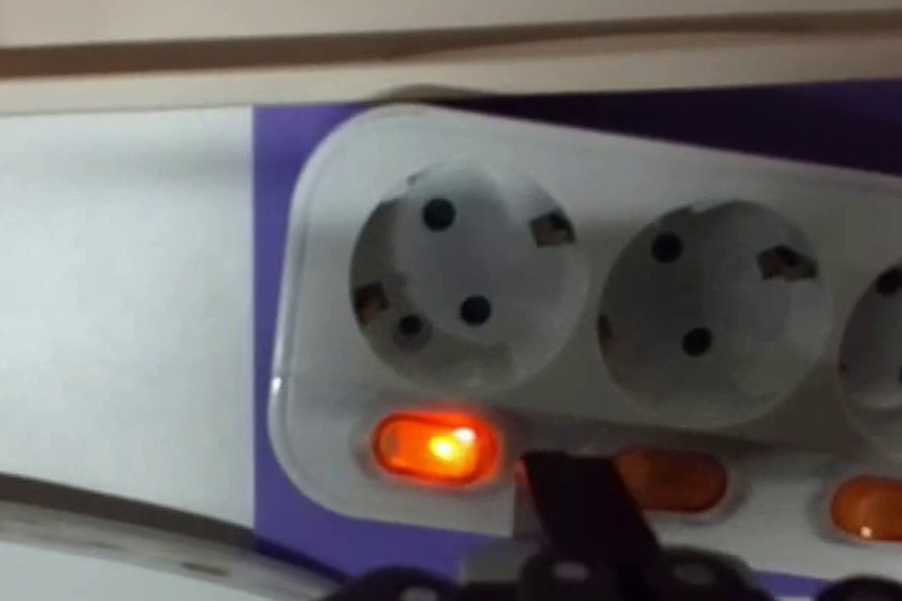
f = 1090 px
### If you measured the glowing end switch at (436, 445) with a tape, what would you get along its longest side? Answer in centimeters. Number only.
2.4

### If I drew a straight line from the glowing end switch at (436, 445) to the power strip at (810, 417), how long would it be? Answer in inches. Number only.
2.6

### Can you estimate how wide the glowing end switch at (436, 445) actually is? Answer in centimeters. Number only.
1.4

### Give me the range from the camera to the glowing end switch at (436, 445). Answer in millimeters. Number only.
194

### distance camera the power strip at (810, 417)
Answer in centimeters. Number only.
19.1

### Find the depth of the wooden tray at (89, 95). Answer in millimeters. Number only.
195

